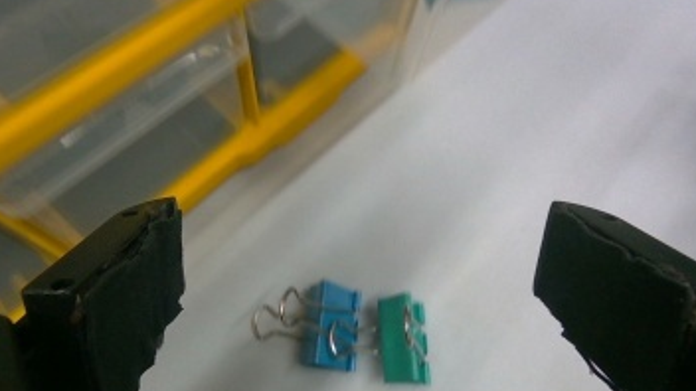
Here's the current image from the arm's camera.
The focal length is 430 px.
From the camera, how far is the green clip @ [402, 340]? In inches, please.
around 8.3 in
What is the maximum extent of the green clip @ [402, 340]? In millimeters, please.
around 42 mm
